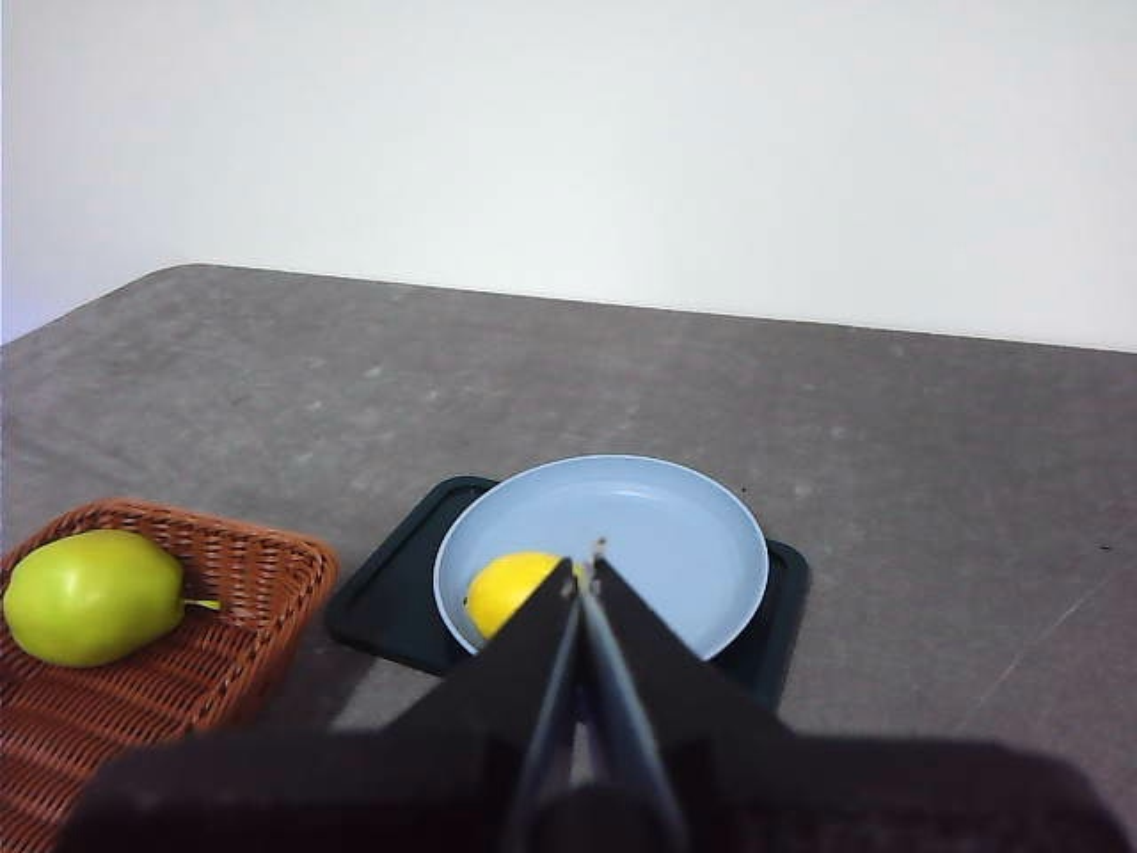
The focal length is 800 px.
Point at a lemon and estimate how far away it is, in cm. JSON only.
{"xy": [507, 581], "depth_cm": 42.5}
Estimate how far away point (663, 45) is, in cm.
70.4
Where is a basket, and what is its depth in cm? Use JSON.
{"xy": [96, 711], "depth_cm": 42.4}
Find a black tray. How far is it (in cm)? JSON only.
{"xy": [384, 613], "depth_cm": 48.2}
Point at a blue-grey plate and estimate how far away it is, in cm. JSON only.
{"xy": [684, 541], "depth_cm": 50.8}
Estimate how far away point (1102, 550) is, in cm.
50.1
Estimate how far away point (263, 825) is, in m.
0.053
